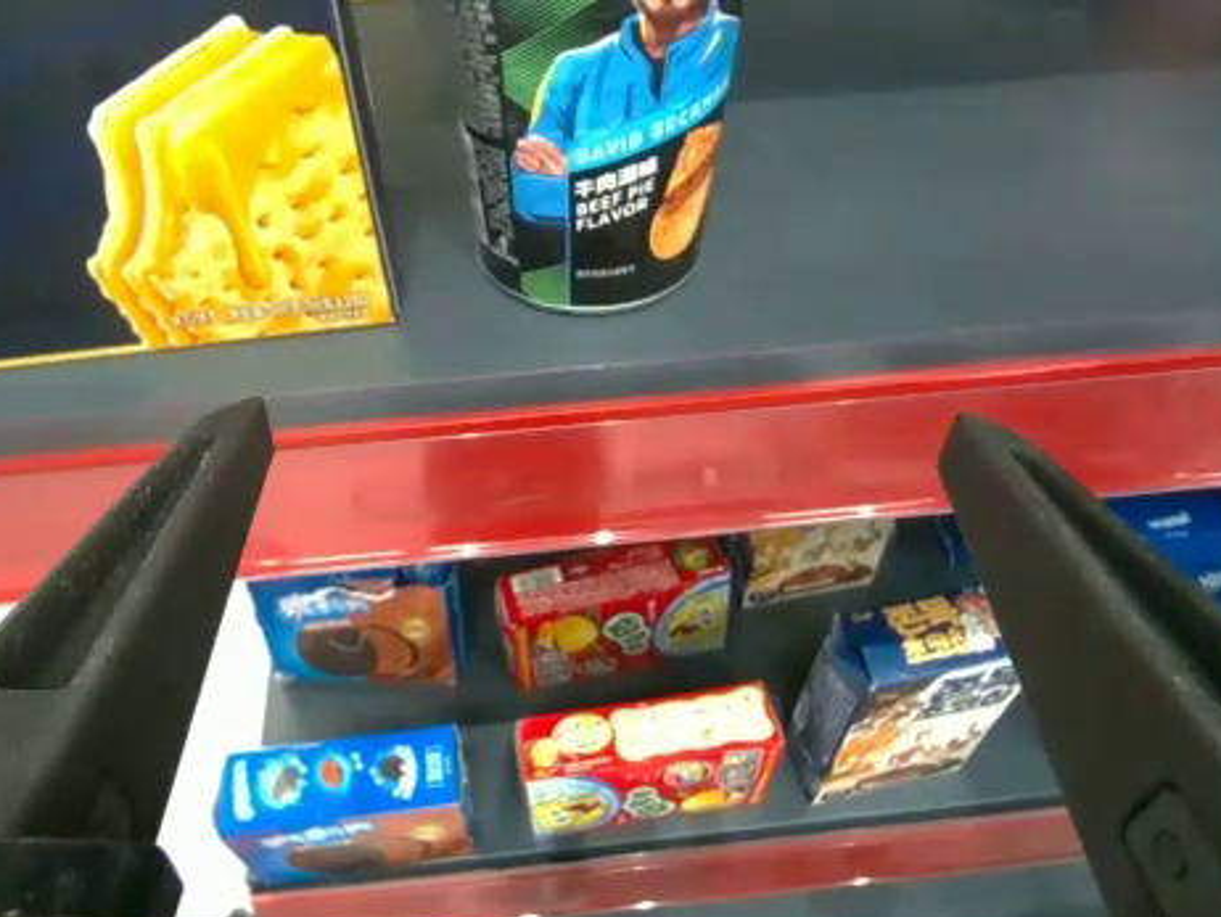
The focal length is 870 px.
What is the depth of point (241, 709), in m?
0.57
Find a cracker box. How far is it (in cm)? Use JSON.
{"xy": [638, 762], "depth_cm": 46.6}
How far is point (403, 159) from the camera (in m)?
0.29
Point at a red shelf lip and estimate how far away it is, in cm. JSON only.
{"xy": [955, 846], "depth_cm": 52.7}
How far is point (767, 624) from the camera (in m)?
0.59
